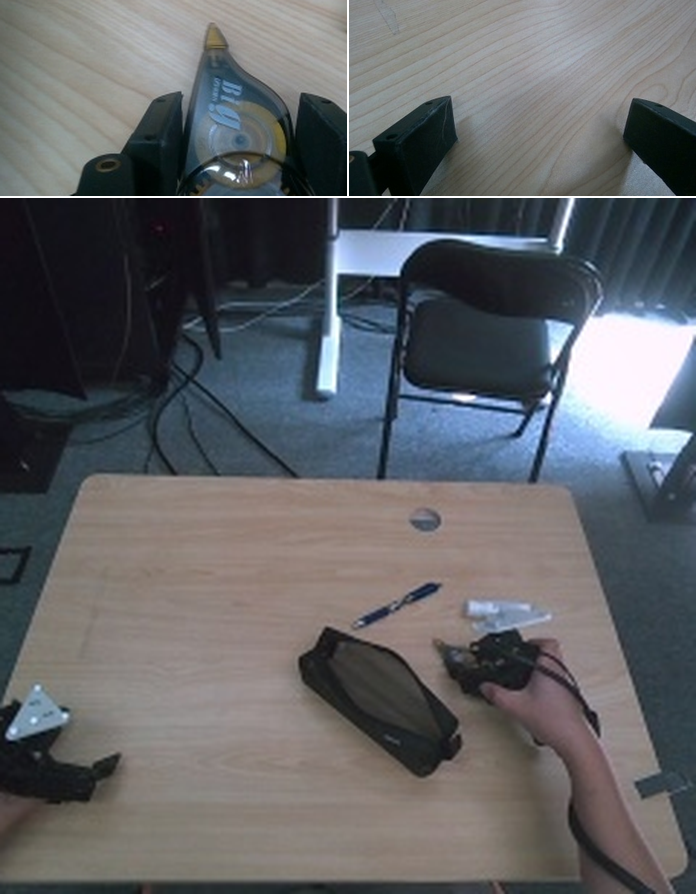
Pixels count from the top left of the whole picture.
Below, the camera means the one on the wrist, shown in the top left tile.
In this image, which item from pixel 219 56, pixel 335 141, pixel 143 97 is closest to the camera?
pixel 335 141

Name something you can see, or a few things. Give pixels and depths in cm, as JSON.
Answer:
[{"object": "correction tape dispenser", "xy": [240, 164], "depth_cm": 8.1}]

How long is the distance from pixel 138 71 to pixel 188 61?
0.02 metres

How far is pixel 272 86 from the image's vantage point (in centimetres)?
11.6

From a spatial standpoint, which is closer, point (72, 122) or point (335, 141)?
point (335, 141)

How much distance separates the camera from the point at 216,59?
0.326 ft

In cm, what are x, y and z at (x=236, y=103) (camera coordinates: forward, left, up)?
(9.0, -2.0, -0.2)

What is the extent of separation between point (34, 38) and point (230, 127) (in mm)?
102

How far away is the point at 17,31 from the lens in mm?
144

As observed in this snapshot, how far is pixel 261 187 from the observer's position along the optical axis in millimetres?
77

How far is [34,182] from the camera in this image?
4.38 inches

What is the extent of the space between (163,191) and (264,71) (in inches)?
2.78

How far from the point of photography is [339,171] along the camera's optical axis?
0.210ft

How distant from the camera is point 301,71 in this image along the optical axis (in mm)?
117

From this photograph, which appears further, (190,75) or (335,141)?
(190,75)

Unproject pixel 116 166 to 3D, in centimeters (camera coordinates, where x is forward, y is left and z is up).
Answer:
(6.9, 1.3, -1.6)

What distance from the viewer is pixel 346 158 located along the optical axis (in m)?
0.06
